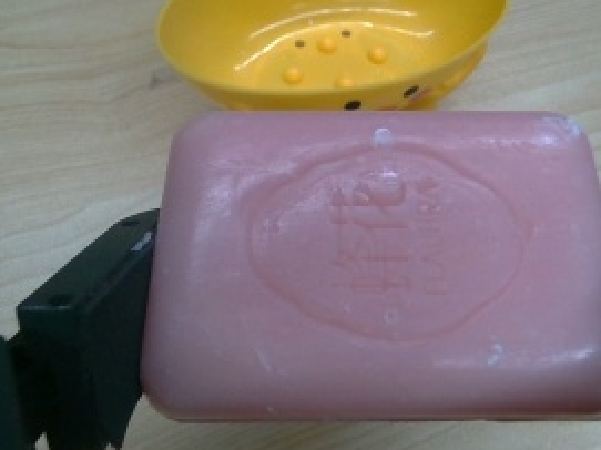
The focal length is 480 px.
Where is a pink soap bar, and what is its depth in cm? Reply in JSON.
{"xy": [384, 275], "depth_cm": 7.5}
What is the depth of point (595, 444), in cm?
16.7
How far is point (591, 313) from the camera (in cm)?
7.4
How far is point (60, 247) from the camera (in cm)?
17.9
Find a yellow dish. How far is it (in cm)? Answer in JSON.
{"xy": [313, 23], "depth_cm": 20.6}
